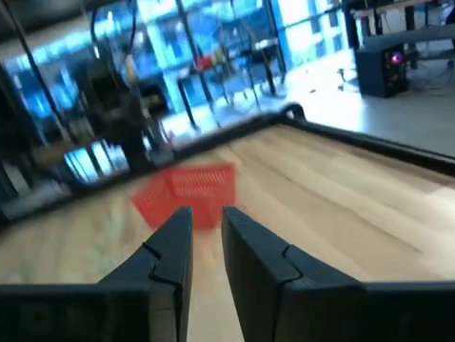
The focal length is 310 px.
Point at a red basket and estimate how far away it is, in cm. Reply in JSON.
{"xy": [197, 187], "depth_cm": 54.6}
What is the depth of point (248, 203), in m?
0.482
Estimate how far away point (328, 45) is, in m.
4.547
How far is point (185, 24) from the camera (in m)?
4.333
